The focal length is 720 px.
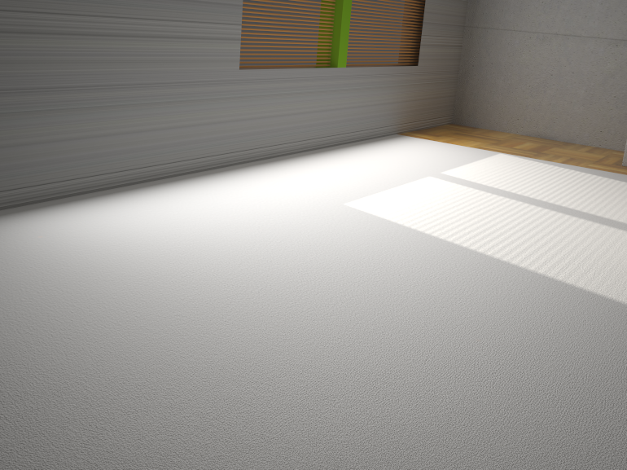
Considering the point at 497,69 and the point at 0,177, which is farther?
the point at 497,69

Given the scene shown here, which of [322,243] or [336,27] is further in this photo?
[336,27]

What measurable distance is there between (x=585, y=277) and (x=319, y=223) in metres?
1.36

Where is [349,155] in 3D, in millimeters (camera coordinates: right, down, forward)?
(293, -645, 5793)

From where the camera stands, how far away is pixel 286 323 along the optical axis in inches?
102

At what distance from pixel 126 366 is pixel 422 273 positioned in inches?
57.9

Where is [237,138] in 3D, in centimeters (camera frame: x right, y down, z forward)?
(-53, -67, 502)

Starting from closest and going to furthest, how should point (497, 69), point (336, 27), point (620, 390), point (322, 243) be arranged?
point (620, 390)
point (322, 243)
point (336, 27)
point (497, 69)

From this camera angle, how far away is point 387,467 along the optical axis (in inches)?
71.1

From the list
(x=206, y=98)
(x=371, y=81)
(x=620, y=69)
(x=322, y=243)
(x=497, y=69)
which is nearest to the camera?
(x=322, y=243)

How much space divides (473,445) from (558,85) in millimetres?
6286

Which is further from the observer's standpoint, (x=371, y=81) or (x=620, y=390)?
(x=371, y=81)

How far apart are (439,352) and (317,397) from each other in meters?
0.54

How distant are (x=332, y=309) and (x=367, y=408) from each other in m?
0.71

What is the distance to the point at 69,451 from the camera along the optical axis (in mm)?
1774

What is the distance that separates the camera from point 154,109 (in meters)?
4.30

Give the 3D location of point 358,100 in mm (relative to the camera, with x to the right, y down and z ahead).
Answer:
(398, -1184, 6295)

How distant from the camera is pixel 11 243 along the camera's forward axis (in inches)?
124

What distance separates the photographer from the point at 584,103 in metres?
7.34

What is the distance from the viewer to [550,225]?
4185 mm

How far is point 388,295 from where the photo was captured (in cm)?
292

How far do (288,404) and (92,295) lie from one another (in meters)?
1.01

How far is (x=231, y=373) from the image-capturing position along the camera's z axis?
2.20 meters
